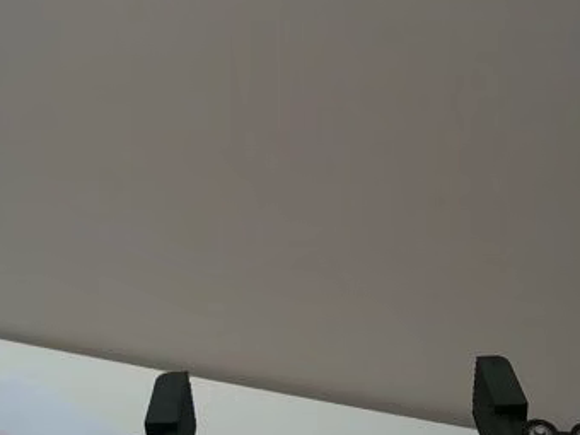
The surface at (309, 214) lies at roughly 0.41 metres from the camera.
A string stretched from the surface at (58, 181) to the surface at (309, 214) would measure 0.17 metres.
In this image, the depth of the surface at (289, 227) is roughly 0.41 metres.
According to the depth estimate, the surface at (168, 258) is 0.45 metres from the camera.
